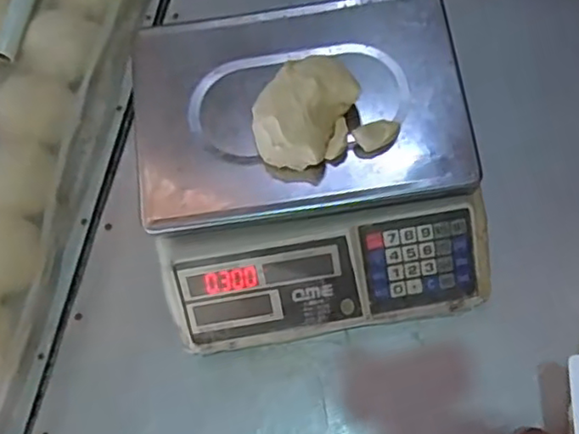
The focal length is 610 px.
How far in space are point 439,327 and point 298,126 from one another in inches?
9.81

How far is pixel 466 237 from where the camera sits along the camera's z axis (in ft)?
1.923

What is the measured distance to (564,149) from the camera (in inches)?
26.82

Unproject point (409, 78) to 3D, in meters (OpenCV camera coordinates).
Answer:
(0.121, -0.137, 0.615)

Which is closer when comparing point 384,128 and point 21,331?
point 384,128

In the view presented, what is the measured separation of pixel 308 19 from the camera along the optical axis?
0.635m

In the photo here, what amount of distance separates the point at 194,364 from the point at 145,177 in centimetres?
20.1

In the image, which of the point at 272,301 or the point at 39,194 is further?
the point at 39,194

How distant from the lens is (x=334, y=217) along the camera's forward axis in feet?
1.909

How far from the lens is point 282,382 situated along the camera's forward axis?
0.614 m

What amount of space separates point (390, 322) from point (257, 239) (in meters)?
0.157

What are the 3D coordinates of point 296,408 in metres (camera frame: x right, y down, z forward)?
(0.008, 0.193, 0.605)

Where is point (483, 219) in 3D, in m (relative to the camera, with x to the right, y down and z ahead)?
(0.192, 0.003, 0.590)

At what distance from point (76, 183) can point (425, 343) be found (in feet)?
1.364

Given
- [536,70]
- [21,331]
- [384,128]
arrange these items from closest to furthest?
[384,128]
[21,331]
[536,70]

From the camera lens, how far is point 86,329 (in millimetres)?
666

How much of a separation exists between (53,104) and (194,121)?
0.206 m

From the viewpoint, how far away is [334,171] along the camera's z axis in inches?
23.31

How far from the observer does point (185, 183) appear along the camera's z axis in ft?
1.954

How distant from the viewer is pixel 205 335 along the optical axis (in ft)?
1.995

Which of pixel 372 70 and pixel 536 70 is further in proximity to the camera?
pixel 536 70

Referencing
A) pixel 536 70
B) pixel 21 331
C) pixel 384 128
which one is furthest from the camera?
pixel 536 70

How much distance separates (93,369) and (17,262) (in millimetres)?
135
